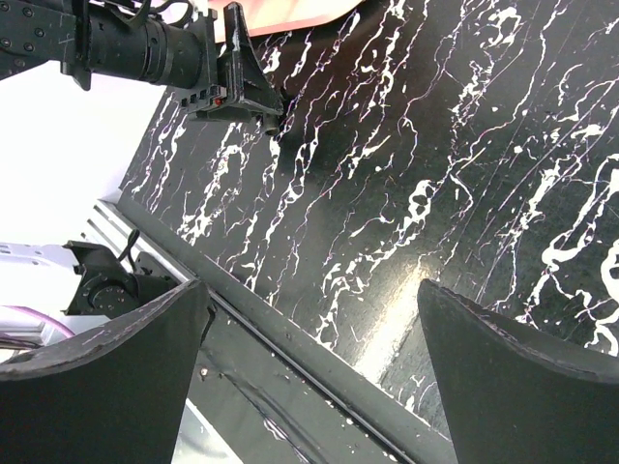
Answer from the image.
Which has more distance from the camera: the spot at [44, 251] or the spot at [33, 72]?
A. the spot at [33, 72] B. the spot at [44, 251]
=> A
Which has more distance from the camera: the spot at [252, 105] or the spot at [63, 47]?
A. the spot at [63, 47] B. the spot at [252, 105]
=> B
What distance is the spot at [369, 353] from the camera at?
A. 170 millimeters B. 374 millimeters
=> B
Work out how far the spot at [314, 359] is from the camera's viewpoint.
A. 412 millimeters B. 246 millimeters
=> A
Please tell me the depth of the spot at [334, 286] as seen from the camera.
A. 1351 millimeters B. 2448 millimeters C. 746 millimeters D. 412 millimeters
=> D
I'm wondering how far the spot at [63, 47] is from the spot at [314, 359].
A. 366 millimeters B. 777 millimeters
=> A
